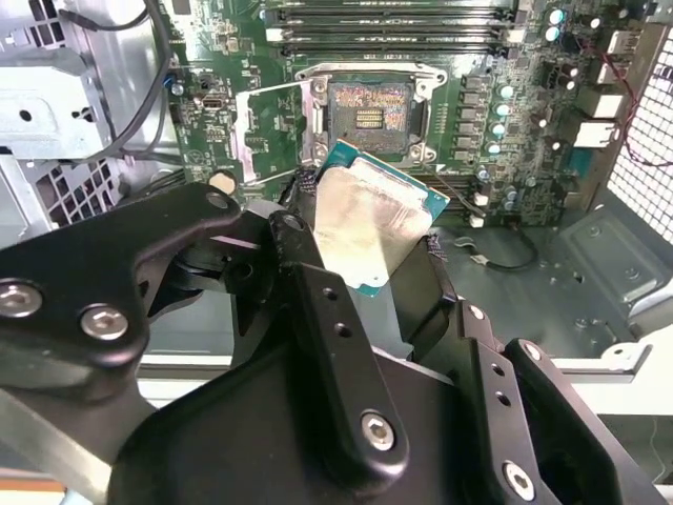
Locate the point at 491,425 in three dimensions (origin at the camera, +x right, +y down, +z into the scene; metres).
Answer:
(0.028, 0.031, 0.074)

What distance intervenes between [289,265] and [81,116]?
0.629ft

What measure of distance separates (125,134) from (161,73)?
0.047 m

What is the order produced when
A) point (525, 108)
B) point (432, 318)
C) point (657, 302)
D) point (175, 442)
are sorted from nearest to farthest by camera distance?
point (175, 442), point (432, 318), point (657, 302), point (525, 108)

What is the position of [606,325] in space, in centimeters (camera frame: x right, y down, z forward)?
(15.7, 4.3, 23.8)

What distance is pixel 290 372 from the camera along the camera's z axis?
7.3 cm

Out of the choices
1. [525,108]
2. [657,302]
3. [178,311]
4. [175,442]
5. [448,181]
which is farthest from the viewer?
[448,181]

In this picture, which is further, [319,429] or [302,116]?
[302,116]

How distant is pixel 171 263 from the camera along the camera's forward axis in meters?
0.097

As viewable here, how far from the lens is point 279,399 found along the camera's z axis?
6.8cm

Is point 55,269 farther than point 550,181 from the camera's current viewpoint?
No

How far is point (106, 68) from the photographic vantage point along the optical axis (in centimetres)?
29.6

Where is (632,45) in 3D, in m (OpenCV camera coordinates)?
(0.183, -0.126, 0.254)

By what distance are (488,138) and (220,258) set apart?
26.0 centimetres

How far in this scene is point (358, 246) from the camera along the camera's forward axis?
152mm

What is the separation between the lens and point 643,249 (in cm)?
24.3

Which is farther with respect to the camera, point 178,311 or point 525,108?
point 525,108

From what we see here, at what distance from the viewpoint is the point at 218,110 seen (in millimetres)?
298

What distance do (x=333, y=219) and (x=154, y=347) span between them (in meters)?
0.149

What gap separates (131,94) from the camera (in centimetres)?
30.6

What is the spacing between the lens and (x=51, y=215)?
10.45 inches

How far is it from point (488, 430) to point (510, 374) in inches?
0.95

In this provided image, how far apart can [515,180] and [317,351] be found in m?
0.300
